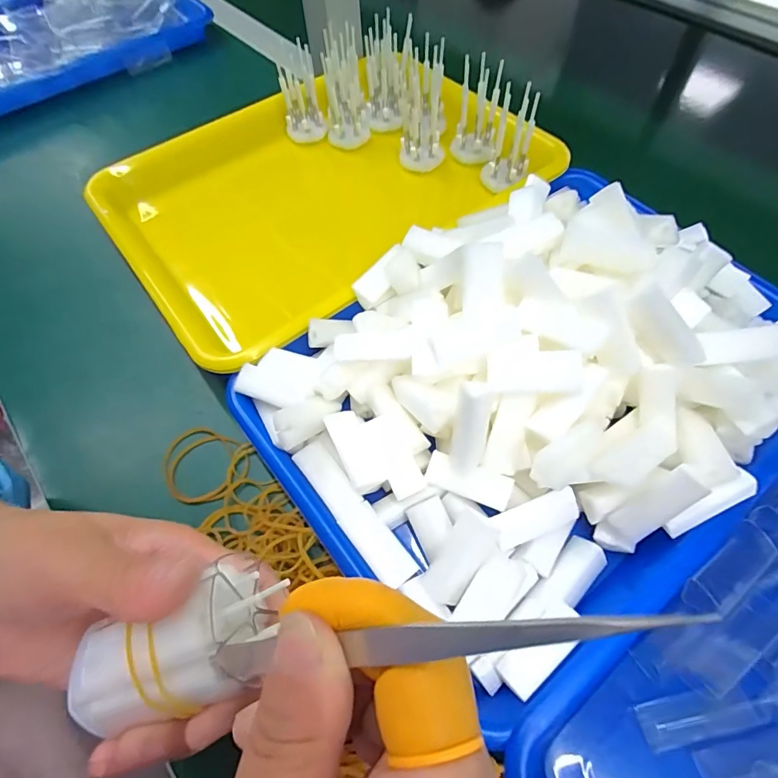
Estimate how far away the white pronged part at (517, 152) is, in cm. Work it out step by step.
Opposite edges: (539, 91), (493, 193)
Real size ≈ 8.7 cm
Size in pixels = √((539 - 493)² + (193 - 91)²) = 112 px
Focal length ≈ 460 px
Depth = focal length · real size / size in pixels = 460 · 8.7 / 112 = 35.7 cm
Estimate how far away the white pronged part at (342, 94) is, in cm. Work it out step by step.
Opposite edges: (344, 24), (356, 148)
Real size ≈ 11.0 cm
Size in pixels = √((356 - 344)² + (148 - 24)²) = 125 px
Depth = focal length · real size / size in pixels = 460 · 11.0 / 125 = 40.5 cm
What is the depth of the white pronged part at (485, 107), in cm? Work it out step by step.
Opposite edges: (484, 52), (465, 164)
Real size ≈ 9.6 cm
Size in pixels = √((484 - 465)² + (164 - 52)²) = 114 px
Depth = focal length · real size / size in pixels = 460 · 9.6 / 114 = 38.7 cm
